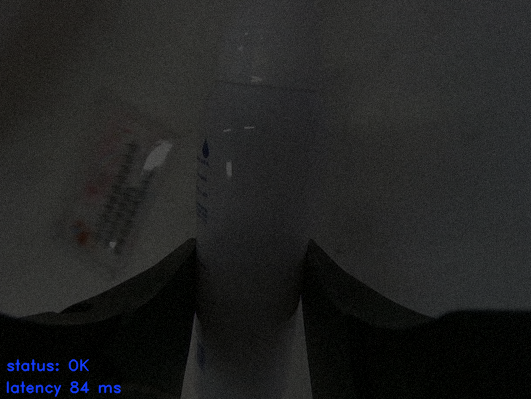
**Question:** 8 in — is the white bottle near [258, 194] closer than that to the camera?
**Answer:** yes

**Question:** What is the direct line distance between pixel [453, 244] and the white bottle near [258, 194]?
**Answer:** 5.2 in

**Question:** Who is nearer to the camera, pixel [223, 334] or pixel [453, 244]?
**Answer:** pixel [223, 334]

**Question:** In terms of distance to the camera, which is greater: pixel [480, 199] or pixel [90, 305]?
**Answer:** pixel [480, 199]

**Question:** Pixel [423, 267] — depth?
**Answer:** 7.3 in

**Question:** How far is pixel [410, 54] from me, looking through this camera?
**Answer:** 6.8 in

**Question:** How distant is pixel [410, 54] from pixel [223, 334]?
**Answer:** 6.3 in

